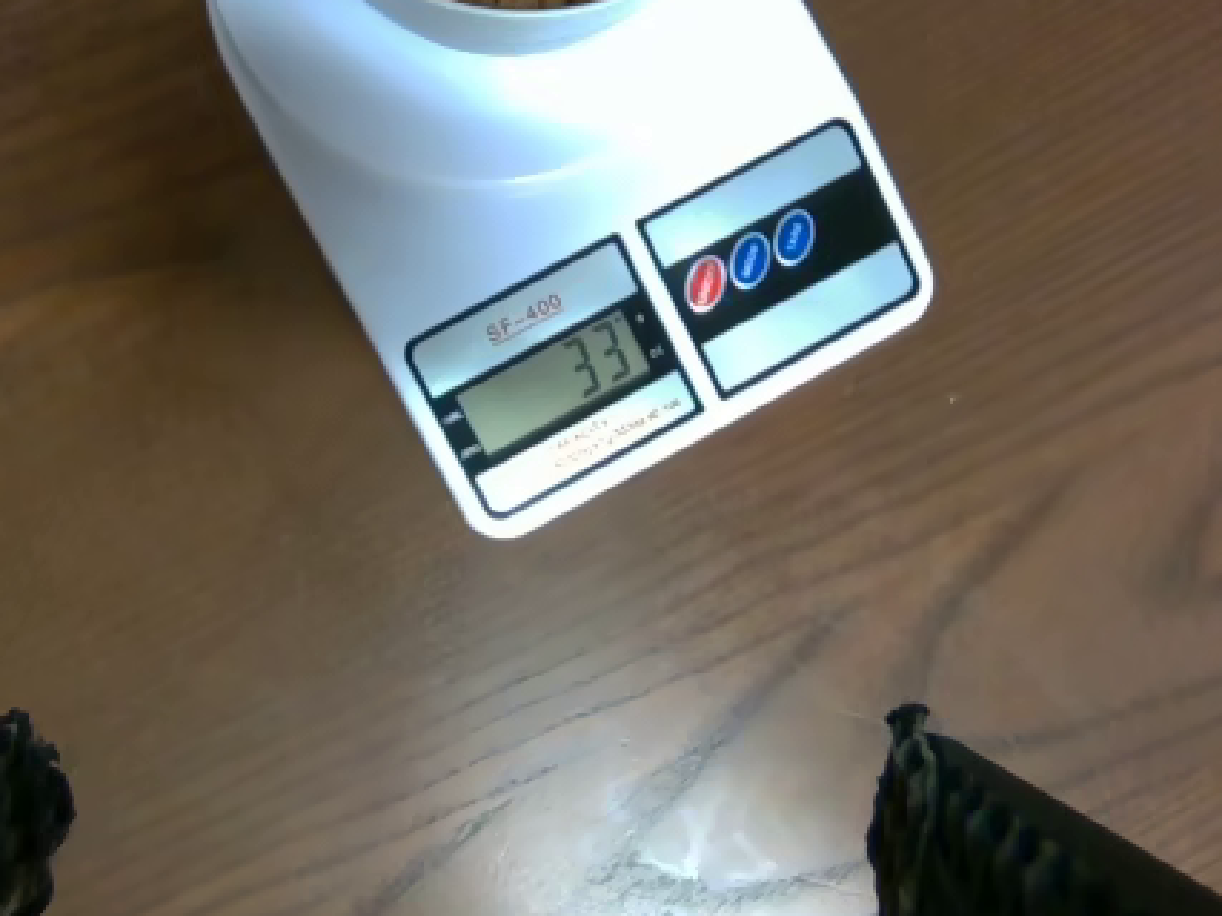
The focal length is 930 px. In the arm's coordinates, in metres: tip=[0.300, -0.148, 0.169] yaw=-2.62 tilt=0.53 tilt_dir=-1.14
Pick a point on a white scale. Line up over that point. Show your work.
White scale: pixel (605, 213)
Spot straight below the gripper: (440, 614)
Offset right in the picture ≈ 0.043 m
Offset up in the picture ≈ 0.111 m
Picture right, in the arm's axes = (cos(yaw), sin(yaw)) = (cos(-2.62), sin(-2.62)) = (-0.867, -0.498)
Picture up, in the arm's axes = (-sin(yaw), cos(yaw)) = (0.498, -0.867)
Move = offset right × picture right + offset up × picture up = 0.043 × (-0.867, -0.498) + 0.111 × (0.498, -0.867) = (0.018, -0.118) m
Goal = tip + move = (0.300, -0.148) + (0.018, -0.118) = (0.318, -0.266) m
Distance to move = √(0.018² + (-0.118)²) = 0.119 m
Lined up to begin with (within 0.02 m)? 0.119 ≥ 0.02, so no
